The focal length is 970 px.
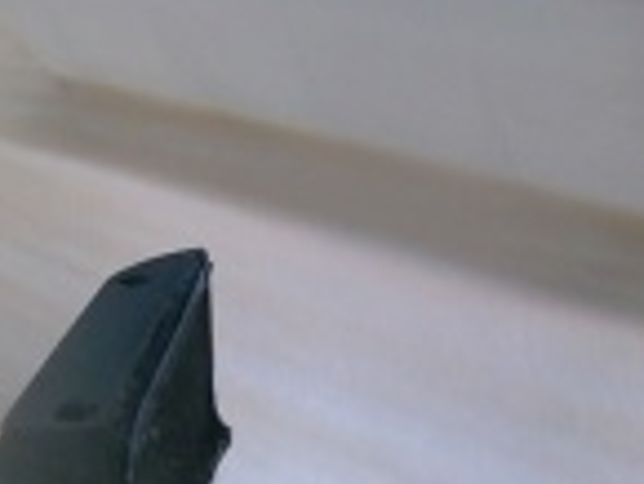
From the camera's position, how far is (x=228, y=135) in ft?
1.02

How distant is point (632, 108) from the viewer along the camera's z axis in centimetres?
19.7

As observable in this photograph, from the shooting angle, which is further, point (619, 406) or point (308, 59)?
point (308, 59)

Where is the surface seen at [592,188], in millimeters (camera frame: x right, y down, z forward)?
(64, -12, 225)

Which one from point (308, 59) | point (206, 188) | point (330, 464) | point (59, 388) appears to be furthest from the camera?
point (206, 188)

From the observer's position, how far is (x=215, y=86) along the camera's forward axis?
293 mm

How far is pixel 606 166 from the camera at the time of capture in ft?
0.71

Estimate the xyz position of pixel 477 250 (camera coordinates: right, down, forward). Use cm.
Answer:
(3.9, 0.2, 23.9)

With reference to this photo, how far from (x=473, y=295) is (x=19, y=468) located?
170 millimetres

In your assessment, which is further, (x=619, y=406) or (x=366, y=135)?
(x=366, y=135)

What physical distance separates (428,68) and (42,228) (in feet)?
0.50

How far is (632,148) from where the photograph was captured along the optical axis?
0.20m

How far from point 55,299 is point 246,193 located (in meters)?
0.07

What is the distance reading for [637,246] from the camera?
0.22 metres

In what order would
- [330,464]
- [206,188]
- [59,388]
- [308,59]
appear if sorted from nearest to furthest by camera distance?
[59,388]
[330,464]
[308,59]
[206,188]

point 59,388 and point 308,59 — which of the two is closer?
point 59,388

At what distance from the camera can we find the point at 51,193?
1.077 feet

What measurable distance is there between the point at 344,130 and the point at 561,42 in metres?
0.09

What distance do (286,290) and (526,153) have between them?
73 mm

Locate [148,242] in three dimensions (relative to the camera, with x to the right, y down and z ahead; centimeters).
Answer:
(-5.1, 0.0, 29.1)

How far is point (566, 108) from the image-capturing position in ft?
0.68

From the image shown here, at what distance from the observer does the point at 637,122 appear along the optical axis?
0.20m
